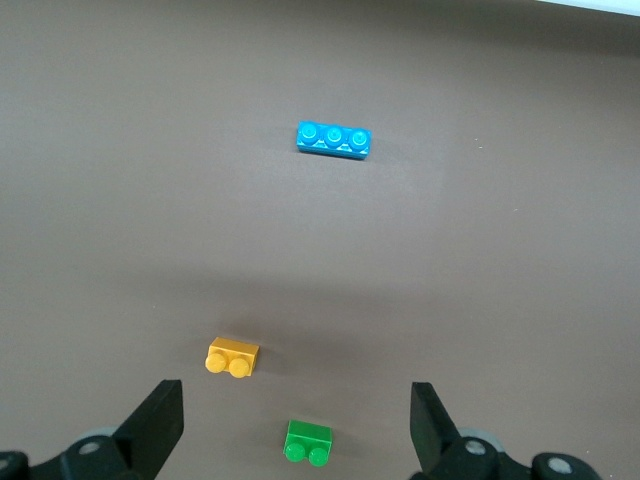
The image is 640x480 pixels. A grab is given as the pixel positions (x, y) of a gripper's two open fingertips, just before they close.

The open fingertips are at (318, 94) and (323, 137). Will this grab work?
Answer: No

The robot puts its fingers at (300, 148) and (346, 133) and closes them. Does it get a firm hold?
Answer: No

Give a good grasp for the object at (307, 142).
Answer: [[330, 161], [335, 122]]

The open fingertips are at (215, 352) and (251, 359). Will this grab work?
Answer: No

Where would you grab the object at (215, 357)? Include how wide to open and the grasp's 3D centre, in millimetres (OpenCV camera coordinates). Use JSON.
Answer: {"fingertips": [[228, 379], [237, 333]], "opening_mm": 68, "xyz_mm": [-124, 155, 535]}

